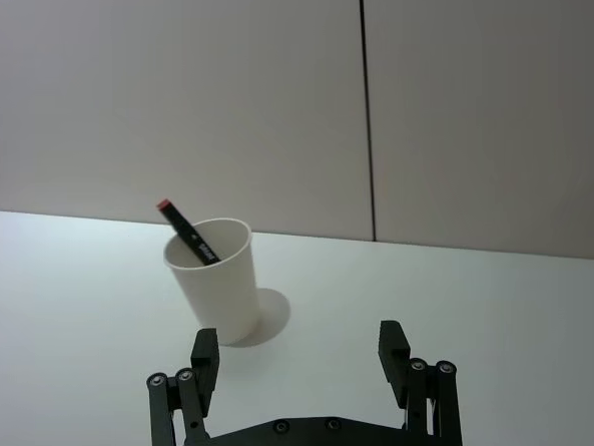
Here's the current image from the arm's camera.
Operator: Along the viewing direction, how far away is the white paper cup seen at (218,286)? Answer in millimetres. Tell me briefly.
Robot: The z-distance from the camera to the white paper cup seen at (218,286) is 367 mm.
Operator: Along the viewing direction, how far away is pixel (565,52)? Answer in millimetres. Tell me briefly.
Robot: The z-distance from the camera to pixel (565,52) is 349 mm.
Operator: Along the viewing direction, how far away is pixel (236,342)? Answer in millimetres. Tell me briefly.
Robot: The z-distance from the camera to pixel (236,342) is 425 mm.
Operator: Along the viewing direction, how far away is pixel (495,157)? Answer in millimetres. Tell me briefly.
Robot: The z-distance from the camera to pixel (495,157) is 423 mm.
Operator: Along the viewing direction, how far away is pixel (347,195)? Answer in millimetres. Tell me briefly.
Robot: The z-distance from the camera to pixel (347,195) is 516 mm.
